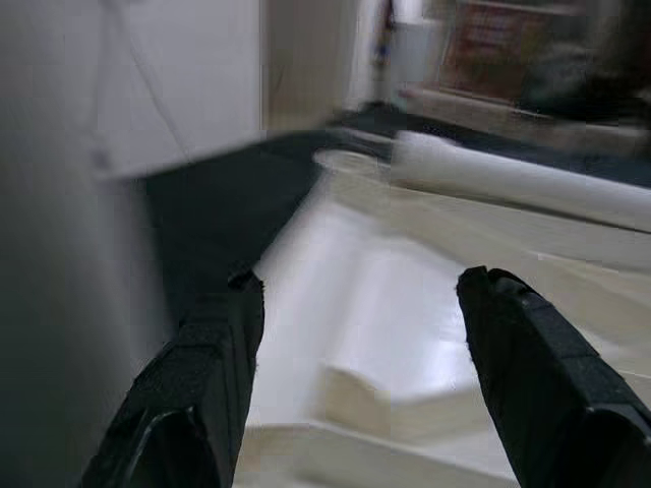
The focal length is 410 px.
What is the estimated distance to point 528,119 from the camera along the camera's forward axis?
92.9 cm

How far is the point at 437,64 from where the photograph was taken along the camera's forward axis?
97.3cm

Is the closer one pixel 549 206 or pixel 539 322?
pixel 539 322

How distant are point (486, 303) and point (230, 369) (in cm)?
5.5

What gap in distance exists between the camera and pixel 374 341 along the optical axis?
0.220 m

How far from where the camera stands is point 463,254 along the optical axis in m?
0.307

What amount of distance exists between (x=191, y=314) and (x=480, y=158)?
0.303 meters

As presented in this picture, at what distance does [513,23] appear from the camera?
2.925 ft

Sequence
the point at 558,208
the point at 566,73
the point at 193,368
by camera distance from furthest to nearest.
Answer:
the point at 566,73 → the point at 558,208 → the point at 193,368

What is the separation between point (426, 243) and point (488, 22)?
2.678ft

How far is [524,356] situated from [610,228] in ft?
1.024

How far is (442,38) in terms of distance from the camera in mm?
950

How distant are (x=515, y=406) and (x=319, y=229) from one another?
0.853 ft

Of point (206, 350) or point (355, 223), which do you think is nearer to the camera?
point (206, 350)

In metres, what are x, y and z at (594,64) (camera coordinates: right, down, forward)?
(0.580, -0.380, 0.873)

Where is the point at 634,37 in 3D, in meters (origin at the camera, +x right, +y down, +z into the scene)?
(0.636, -0.420, 0.838)

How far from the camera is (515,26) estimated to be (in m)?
0.892

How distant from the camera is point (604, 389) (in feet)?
0.202

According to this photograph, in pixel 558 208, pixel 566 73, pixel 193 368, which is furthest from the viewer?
pixel 566 73

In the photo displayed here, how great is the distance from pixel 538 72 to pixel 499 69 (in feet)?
0.267

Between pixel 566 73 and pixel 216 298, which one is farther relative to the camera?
pixel 566 73

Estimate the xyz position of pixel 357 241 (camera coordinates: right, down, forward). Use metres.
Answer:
(0.025, 0.000, 0.316)

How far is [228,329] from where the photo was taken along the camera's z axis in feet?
0.244
